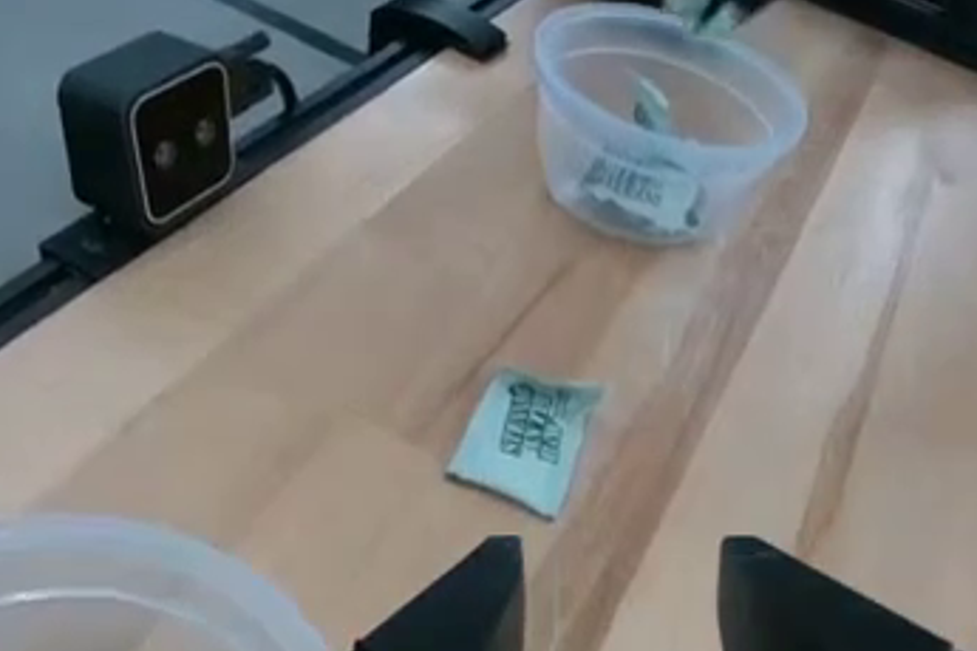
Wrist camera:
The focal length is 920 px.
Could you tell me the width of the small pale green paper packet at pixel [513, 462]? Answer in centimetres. 3.4 centimetres.
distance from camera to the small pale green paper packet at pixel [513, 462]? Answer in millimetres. 266 millimetres.
